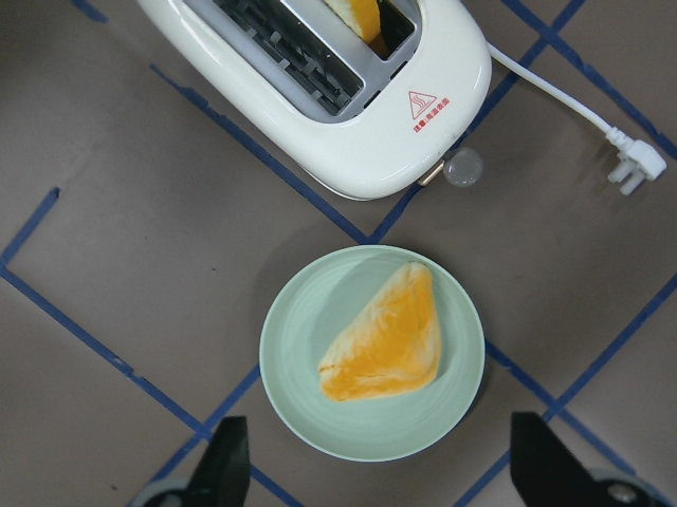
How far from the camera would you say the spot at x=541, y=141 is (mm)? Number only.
434
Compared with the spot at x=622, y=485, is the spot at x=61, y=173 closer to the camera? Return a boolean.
False
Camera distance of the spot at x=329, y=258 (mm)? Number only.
428
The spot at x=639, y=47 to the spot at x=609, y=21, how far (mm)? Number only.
34
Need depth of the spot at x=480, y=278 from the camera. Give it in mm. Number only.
449
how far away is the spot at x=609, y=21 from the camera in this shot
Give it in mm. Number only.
421
